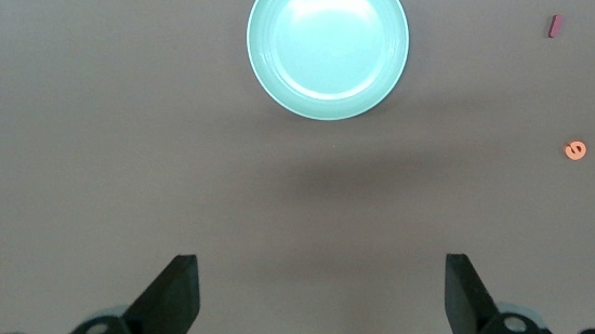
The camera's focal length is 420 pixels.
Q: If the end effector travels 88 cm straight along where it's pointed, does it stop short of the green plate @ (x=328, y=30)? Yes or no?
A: No.
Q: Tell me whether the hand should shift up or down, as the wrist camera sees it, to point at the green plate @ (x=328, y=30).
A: In the picture, up.
